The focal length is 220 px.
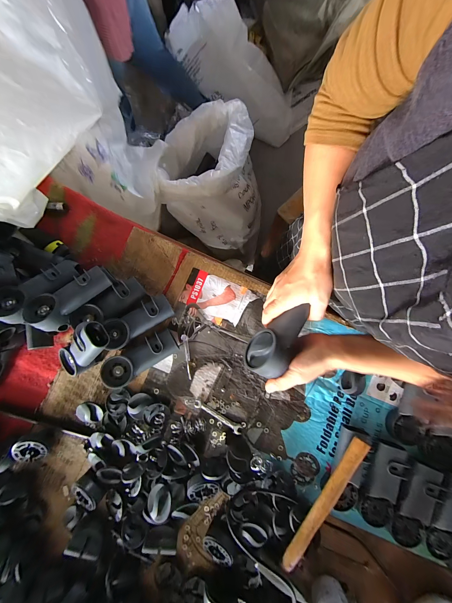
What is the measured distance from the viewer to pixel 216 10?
893 mm

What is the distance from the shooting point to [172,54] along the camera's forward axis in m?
1.010

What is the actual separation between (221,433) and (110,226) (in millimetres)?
561

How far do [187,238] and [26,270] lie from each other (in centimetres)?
69.0

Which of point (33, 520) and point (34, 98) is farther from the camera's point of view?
point (33, 520)

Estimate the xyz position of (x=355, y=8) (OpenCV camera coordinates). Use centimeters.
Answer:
(61.4, -138.9, 104.8)

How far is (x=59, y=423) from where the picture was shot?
50.6cm

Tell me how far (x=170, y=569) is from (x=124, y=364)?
43.1 cm

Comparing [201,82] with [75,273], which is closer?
[75,273]

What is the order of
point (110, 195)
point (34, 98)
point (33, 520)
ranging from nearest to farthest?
point (34, 98)
point (33, 520)
point (110, 195)

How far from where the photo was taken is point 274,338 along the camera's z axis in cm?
32.5

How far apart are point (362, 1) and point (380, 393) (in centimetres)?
171.3

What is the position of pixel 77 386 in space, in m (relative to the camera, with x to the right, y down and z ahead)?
(-0.350, 0.200, 0.519)

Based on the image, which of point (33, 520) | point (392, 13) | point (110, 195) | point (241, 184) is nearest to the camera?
point (392, 13)

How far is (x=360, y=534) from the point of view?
1.483 feet

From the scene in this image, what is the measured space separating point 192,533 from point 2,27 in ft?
3.499

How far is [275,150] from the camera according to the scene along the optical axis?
1326mm

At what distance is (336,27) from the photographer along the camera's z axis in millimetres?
1107

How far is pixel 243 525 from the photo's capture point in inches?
17.45

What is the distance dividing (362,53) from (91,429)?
0.720 metres

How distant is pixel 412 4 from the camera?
0.144 metres

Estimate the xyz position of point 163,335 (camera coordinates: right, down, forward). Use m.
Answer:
(-0.140, 0.077, 0.492)

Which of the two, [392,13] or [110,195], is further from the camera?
[110,195]
